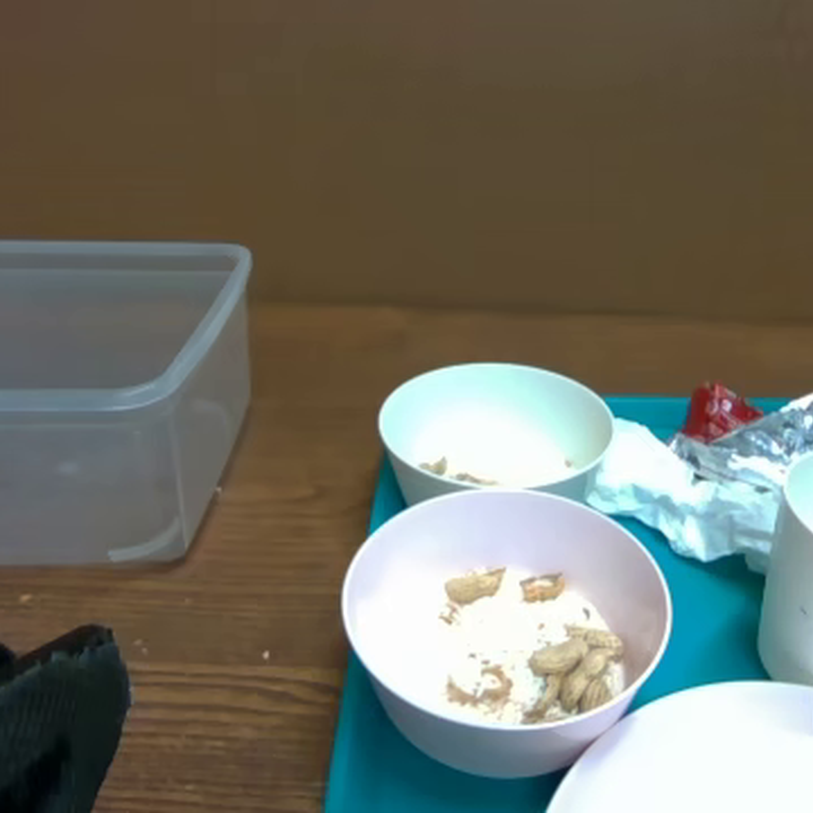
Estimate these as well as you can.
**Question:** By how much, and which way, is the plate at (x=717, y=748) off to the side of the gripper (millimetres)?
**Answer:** Right: 84 millimetres.

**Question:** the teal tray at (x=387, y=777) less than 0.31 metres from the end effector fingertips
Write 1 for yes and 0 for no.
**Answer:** 1

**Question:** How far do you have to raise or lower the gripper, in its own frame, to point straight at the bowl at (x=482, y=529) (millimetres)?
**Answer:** Down: 116 millimetres.

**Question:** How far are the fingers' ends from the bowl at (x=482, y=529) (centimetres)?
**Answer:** 22.6 centimetres.

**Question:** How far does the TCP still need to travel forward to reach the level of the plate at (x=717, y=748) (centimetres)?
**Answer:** 10.6 centimetres.

